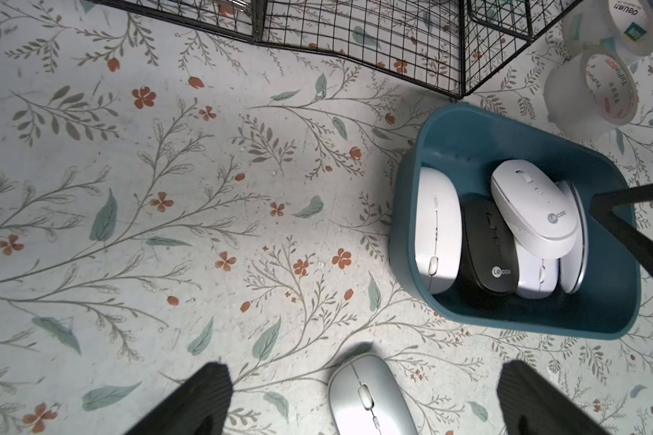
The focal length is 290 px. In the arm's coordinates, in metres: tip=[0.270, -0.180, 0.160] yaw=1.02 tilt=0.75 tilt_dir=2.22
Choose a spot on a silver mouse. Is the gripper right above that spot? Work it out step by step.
Silver mouse: at (368, 406)
Where the gripper would land: (301, 320)
Gap right in the picture ≈ 0.049 m
Gap up in the picture ≈ -0.058 m
Picture right, in the arm's axes = (cos(yaw), sin(yaw)) = (cos(1.02), sin(1.02)) = (0.523, 0.852)
Picture up, in the arm's axes = (-sin(yaw), cos(yaw)) = (-0.852, 0.523)
Move = gap right × picture right + gap up × picture up = 0.049 × (0.523, 0.852) + (-0.058) × (-0.852, 0.523) = (0.075, 0.011) m
Target = tip + move = (0.270, -0.180) + (0.075, 0.011) = (0.345, -0.169) m
Length of the move = √(0.075² + 0.011²) = 0.076 m
Lined up (within 0.02 m)? 0.076 ≥ 0.02, so no
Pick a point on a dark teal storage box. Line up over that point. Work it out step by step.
Dark teal storage box: at (468, 139)
Where the gripper would land: (301, 320)
Gap right in the picture ≈ 0.145 m
Gap up in the picture ≈ 0.151 m
Picture right, in the arm's axes = (cos(yaw), sin(yaw)) = (cos(1.02), sin(1.02)) = (0.523, 0.852)
Picture up, in the arm's axes = (-sin(yaw), cos(yaw)) = (-0.852, 0.523)
Move = gap right × picture right + gap up × picture up = 0.145 × (0.523, 0.852) + 0.151 × (-0.852, 0.523) = (-0.053, 0.203) m
Target = tip + move = (0.270, -0.180) + (-0.053, 0.203) = (0.217, 0.023) m
Length of the move = √((-0.053)² + 0.203²) = 0.210 m
Lined up already (within 0.02 m)? 0.210 ≥ 0.02, so no
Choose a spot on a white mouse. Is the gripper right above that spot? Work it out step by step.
White mouse: at (538, 214)
Where the gripper would land: (301, 320)
Gap right in the picture ≈ 0.201 m
Gap up in the picture ≈ 0.084 m
Picture right, in the arm's axes = (cos(yaw), sin(yaw)) = (cos(1.02), sin(1.02)) = (0.523, 0.852)
Picture up, in the arm's axes = (-sin(yaw), cos(yaw)) = (-0.852, 0.523)
Move = gap right × picture right + gap up × picture up = 0.201 × (0.523, 0.852) + 0.084 × (-0.852, 0.523) = (0.034, 0.215) m
Target = tip + move = (0.270, -0.180) + (0.034, 0.215) = (0.304, 0.035) m
Length of the move = √(0.034² + 0.215²) = 0.218 m
Lined up (within 0.02 m)? 0.218 ≥ 0.02, so no
